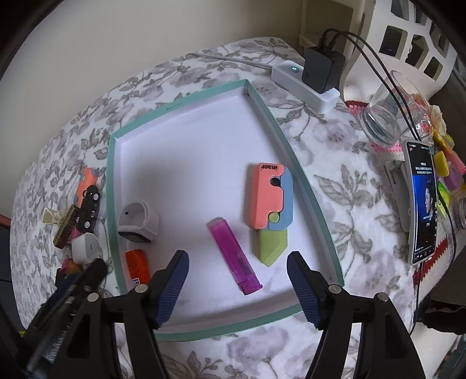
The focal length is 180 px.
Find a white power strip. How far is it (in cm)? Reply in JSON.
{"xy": [307, 89], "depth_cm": 21.0}
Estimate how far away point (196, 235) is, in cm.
19.3
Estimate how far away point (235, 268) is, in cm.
17.1
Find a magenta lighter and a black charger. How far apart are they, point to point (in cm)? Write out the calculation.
Magenta lighter: at (233, 259), depth ~ 17.3 cm
Black charger: at (322, 70), depth ~ 16.4 cm
Difference across the image ~ 25.7 cm
Depth difference = 17.3 - 16.4 = 0.9 cm
Straight-line distance = sqrt(difference across the image**2 + depth difference**2) = sqrt(25.7**2 + 0.9**2) = 25.7 cm
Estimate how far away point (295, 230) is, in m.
0.18
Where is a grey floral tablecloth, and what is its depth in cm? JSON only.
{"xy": [344, 204], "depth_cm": 18.6}
